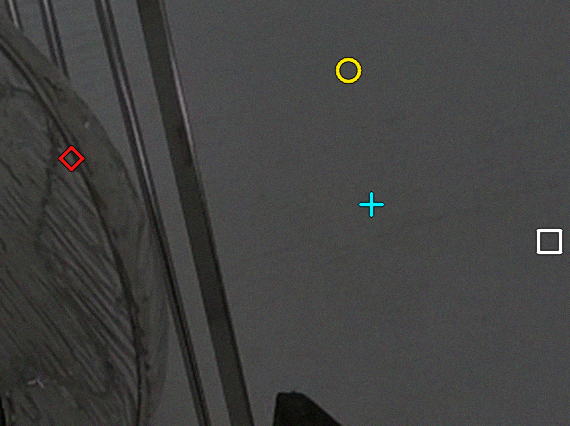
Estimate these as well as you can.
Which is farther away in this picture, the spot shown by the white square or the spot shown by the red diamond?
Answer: The spot shown by the white square
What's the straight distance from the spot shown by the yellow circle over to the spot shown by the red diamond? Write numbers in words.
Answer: Twenty centimetres
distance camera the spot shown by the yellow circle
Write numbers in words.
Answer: Thirty-two centimetres
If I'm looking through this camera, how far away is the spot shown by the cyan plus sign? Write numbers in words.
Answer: Thirty-three centimetres
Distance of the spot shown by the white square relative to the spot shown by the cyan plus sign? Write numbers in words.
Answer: Ten centimetres
